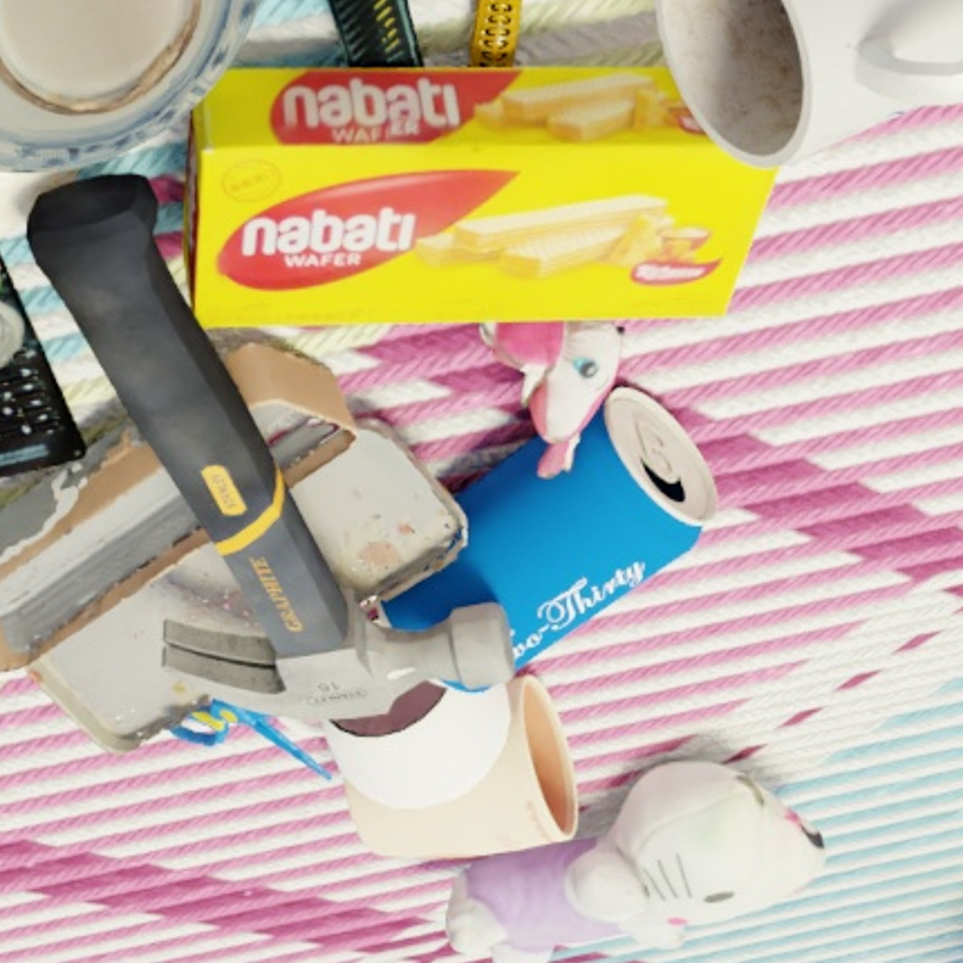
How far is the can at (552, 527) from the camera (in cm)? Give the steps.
Edge pixels: (401, 630), (685, 430)
Physical size ≈ 15.3 cm
Size in pixels = √((685 − 401)² + (630 − 430)²) = 347 px
Focal length ≈ 2050 px
Distance from the camera = focal length × physical size ÷ size in pixels = 2050 × 15.3 ÷ 347 = 90.4 cm
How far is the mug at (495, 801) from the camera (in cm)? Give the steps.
Edge pixels: (348, 808), (570, 752)
Physical size ≈ 12.0 cm
Size in pixels = √((570 − 348)² + (808 − 752)²) = 229 px
Distance from the camera = focal length × physical size ÷ size in pixels = 2050 × 12.0 ÷ 229 = 107.4 cm
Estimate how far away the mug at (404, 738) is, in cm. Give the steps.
Edge pixels: (416, 631), (416, 812)
Physical size ≈ 8.8 cm
Size in pixels = 812 − 631 = 181 px
Distance from the camera = focal length × physical size ÷ size in pixels = 2050 × 8.8 ÷ 181 = 99.7 cm
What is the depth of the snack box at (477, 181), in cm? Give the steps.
Edge pixels: (188, 193), (771, 193)
Physical size ≈ 20.5 cm
Size in pixels = 771 − 188 = 583 px
Distance from the camera = focal length × physical size ÷ size in pixels = 2050 × 20.5 ÷ 583 = 72.1 cm
